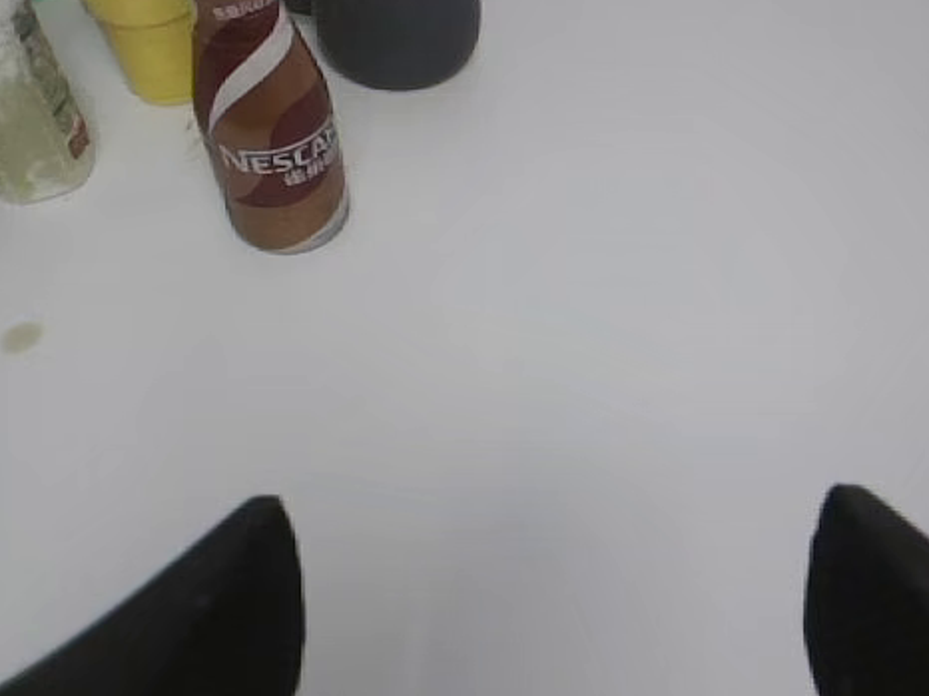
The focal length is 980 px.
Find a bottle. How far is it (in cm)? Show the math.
Position in the image: (262, 102)
Edges: (194, 96), (319, 71)
Apparent size = √((319 − 194)² + (96 − 71)²) = 127 px
True size ≈ 5.0 cm
Depth = focal length × true size ÷ apparent size = 980 × 5.0 ÷ 127 = 38.6 cm
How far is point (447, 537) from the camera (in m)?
0.372
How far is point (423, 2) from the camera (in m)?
0.488
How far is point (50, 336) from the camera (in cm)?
42.2
